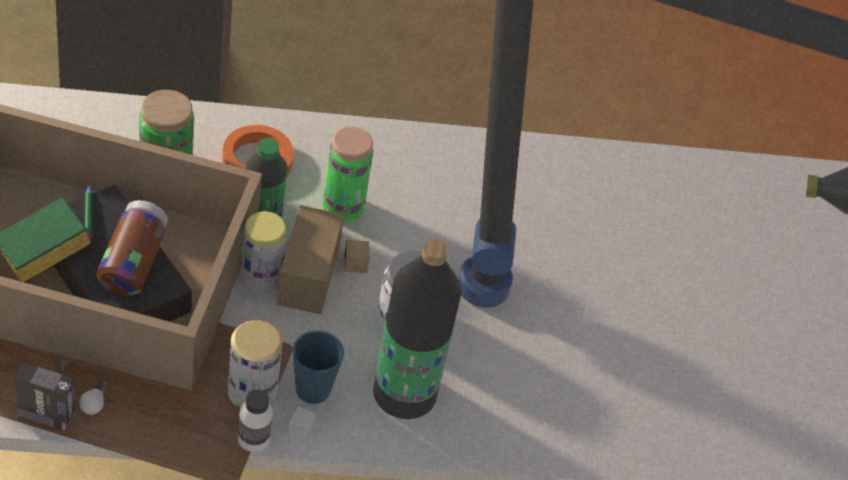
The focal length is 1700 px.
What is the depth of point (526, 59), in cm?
210.0
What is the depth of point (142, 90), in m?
3.54
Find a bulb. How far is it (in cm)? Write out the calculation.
Pixel: (93, 399)
Edges: (83, 411), (107, 386)
Size in the image = √((107 - 83)² + (411 - 386)²) = 35 px
True size ≈ 4.8 cm
Depth = focal length × true size / size in the image = 1700 × 4.8 / 35 = 233.1 cm
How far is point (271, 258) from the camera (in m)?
2.34
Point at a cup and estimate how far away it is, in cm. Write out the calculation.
Pixel: (316, 365)
Edges: (318, 330), (318, 403)
Size in the image = 403 - 330 = 73 px
True size ≈ 10.0 cm
Depth = focal length × true size / size in the image = 1700 × 10.0 / 73 = 232.9 cm
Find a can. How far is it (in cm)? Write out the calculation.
Pixel: (254, 360)
Edges: (230, 362), (279, 366)
Size in the image = √((279 - 230)² + (366 - 362)²) = 49 px
True size ≈ 6.3 cm
Depth = focal length × true size / size in the image = 1700 × 6.3 / 49 = 218.6 cm
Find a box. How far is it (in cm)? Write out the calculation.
Pixel: (45, 396)
Edges: (16, 387), (75, 406)
Size in the image = √((75 - 16)² + (406 - 387)²) = 62 px
True size ≈ 7.8 cm
Depth = focal length × true size / size in the image = 1700 × 7.8 / 62 = 213.9 cm
